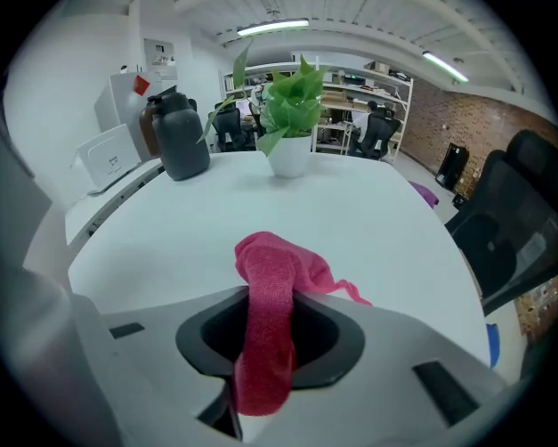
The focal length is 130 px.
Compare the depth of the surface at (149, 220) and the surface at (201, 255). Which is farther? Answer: The surface at (149, 220).
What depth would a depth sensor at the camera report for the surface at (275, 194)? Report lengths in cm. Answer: About 20.9 centimetres.
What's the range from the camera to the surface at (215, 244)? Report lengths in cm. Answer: About 16.1 centimetres.
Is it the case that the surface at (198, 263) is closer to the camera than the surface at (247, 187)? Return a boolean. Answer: True
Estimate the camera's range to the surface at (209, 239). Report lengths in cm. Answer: About 16.6 centimetres.
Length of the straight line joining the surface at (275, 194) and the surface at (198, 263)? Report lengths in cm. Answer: About 14.6 centimetres.
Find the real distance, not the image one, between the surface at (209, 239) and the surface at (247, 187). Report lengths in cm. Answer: About 11.8 centimetres.
